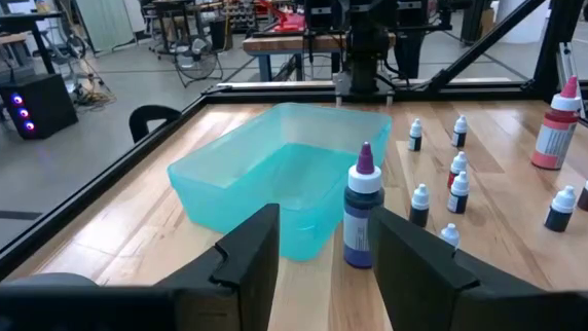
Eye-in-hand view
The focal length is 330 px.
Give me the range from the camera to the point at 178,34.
By my estimate, the point at 178,34 is 557 cm from the camera.

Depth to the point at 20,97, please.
The range from the camera to the point at 20,97 is 294 cm.

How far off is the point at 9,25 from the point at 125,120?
The straight-line distance between the point at 125,120 and the point at 9,25 is 150 cm.

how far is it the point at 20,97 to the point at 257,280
Measured in 3D, the distance from the point at 20,97 to the point at 257,280 is 379 cm.

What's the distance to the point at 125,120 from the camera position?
The camera sees the point at 125,120 at a depth of 343 cm.

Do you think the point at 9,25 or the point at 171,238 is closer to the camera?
The point at 9,25 and the point at 171,238 differ in depth, and the closer of them is the point at 171,238.

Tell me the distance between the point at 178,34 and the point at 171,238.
The point at 178,34 and the point at 171,238 sit about 595 cm from each other.

